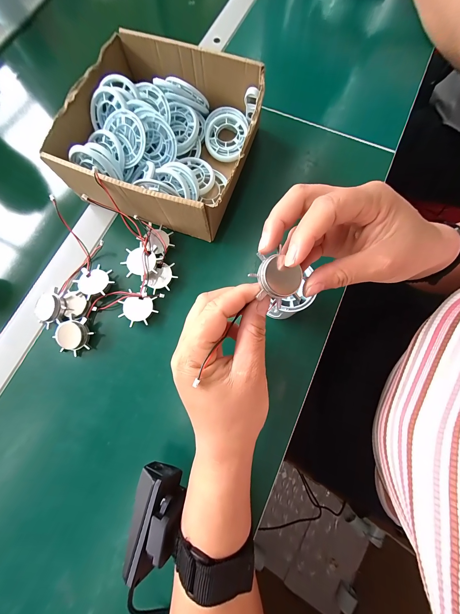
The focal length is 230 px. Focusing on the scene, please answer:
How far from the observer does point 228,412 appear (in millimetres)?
152

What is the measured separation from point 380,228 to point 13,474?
1.311 ft

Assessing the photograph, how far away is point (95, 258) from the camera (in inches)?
11.36

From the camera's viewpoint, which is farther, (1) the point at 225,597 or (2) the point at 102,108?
(2) the point at 102,108

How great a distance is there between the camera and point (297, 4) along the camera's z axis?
0.442 meters

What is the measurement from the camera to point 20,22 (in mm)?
393

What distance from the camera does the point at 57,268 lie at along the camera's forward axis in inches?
10.80

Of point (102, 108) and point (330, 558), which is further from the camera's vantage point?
point (330, 558)

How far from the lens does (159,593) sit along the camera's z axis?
211 millimetres

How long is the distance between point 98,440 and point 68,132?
33.8 cm

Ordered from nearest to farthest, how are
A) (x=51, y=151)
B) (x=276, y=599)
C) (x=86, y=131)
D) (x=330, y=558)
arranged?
1. (x=51, y=151)
2. (x=86, y=131)
3. (x=276, y=599)
4. (x=330, y=558)

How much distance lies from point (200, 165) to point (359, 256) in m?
0.235

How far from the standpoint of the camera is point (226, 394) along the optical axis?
15.3 cm

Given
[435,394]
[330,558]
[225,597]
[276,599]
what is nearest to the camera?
[225,597]

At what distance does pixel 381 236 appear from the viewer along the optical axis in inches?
6.50

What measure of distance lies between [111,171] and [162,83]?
0.125 m

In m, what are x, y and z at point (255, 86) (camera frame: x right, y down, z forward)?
(0.030, -0.261, 0.276)

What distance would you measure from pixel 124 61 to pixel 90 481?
49.4cm

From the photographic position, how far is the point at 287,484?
82.2cm

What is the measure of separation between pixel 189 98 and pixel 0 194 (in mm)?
856

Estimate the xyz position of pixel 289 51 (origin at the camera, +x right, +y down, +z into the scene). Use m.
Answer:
(0.133, -0.569, 0.518)

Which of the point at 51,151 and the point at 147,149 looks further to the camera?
the point at 147,149

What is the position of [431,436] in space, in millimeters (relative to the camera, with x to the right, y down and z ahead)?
(148, 95, 171)
